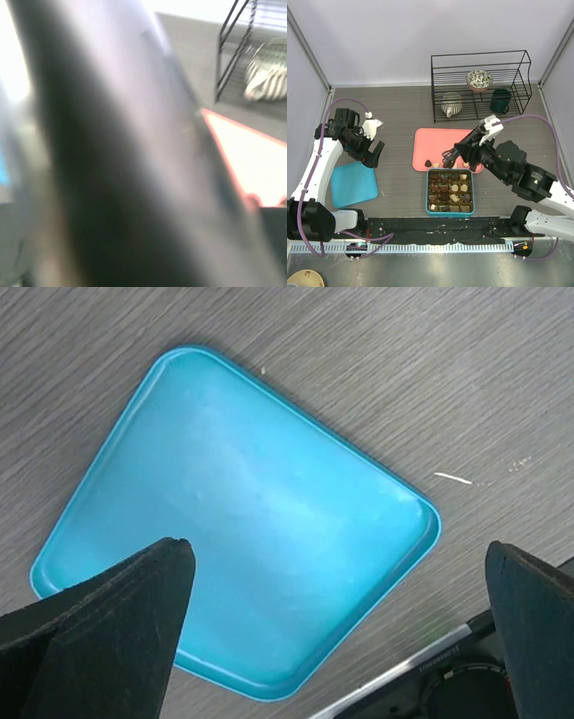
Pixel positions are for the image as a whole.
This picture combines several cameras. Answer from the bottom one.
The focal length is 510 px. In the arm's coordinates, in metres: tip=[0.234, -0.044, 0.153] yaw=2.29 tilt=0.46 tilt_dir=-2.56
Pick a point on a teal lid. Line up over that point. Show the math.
Teal lid: at (232, 496)
Spot straight below the gripper: (322, 413)
Offset right in the image ≈ -0.052 m
Offset up in the image ≈ -0.047 m
Image right, in the arm's axes = (cos(yaw), sin(yaw)) = (cos(2.29), sin(2.29)) = (-0.659, 0.752)
Image up, in the arm's axes = (-sin(yaw), cos(yaw)) = (-0.752, -0.659)
Move = offset right × image right + offset up × image up = -0.052 × (-0.659, 0.752) + (-0.047) × (-0.752, -0.659) = (0.070, -0.008) m
Goal = tip + move = (0.234, -0.044) + (0.070, -0.008) = (0.304, -0.052) m
Distance to move = √(0.070² + (-0.008)²) = 0.070 m
Lined up before the move (within 0.02 m)? 0.070 ≥ 0.02, so no
